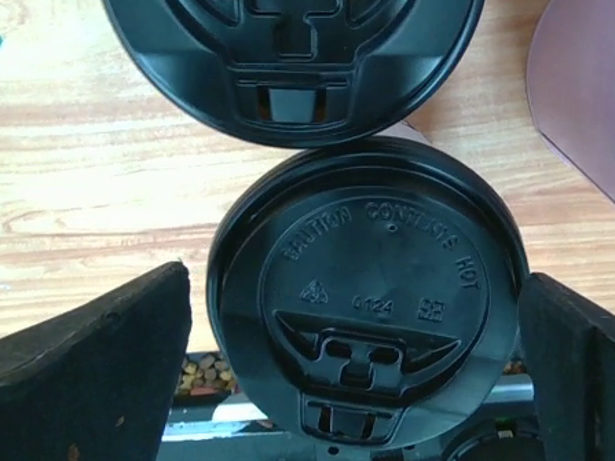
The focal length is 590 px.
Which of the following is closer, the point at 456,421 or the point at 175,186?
the point at 456,421

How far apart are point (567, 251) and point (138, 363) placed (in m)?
0.216

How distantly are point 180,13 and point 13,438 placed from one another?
0.086 m

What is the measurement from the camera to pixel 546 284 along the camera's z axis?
122mm

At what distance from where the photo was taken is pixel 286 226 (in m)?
0.143

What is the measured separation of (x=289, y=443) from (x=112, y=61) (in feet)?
0.702

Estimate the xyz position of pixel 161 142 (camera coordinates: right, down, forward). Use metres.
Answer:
(-0.062, -0.038, 0.263)

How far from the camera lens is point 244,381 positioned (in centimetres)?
16.3

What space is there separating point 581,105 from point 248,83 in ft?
0.371

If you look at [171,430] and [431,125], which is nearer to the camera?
[431,125]

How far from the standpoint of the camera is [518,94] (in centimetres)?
24.2

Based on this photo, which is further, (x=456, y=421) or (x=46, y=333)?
(x=456, y=421)

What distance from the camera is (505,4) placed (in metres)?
0.228

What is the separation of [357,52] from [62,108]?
0.177 meters

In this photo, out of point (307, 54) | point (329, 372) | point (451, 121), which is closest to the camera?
point (307, 54)

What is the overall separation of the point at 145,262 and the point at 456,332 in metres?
0.180

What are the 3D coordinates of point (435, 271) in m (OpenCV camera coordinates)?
(0.032, 0.010, 0.144)

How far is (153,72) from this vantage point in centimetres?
13.0

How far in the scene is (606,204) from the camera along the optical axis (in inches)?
10.20

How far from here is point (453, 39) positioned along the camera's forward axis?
0.123 m

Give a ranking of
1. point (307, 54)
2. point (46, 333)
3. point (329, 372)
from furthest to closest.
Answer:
point (329, 372) > point (307, 54) > point (46, 333)

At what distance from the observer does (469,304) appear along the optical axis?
0.147 m

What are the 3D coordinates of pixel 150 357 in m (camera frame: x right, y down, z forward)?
(-0.032, 0.026, 0.129)
